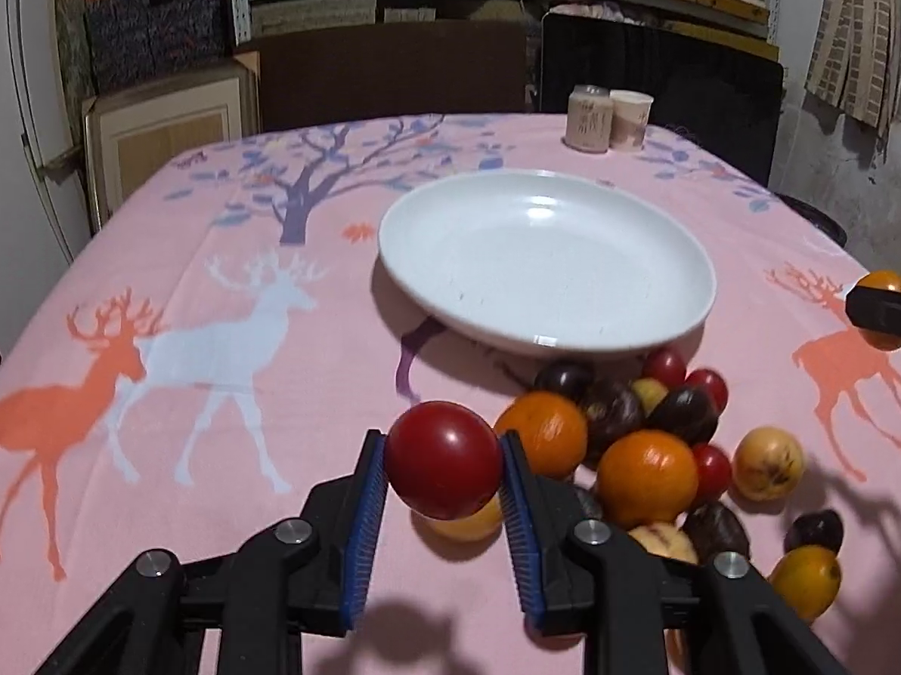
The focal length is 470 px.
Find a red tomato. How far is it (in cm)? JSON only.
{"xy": [443, 460], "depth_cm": 10.6}
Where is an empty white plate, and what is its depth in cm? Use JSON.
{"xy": [549, 263], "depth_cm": 35.6}
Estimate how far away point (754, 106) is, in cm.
128.7
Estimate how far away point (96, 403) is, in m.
0.234
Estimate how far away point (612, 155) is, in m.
0.605
